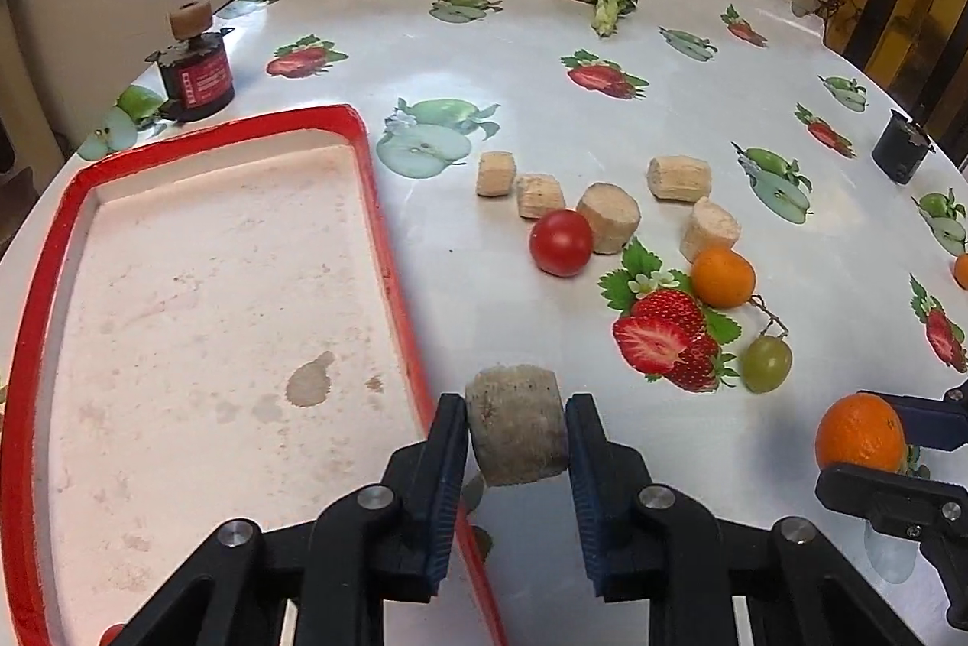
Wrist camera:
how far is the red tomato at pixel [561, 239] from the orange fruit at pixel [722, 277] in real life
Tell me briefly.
About 8.6 cm, straight-line.
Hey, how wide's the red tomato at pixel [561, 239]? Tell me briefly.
Roughly 3.1 cm.
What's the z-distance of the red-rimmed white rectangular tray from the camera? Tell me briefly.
Roughly 18.4 cm.
